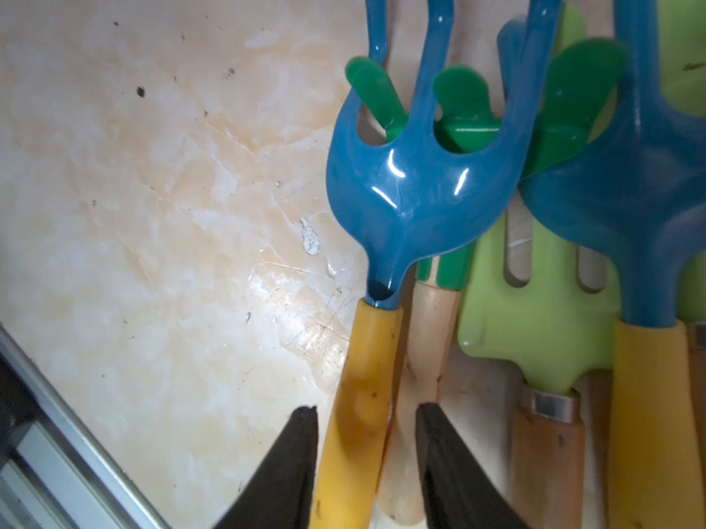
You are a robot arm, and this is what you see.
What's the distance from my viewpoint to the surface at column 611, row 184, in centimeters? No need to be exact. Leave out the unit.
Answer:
9
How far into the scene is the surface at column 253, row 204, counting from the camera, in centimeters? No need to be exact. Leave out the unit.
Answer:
14
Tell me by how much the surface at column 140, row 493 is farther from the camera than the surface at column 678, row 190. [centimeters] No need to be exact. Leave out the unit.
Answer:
8
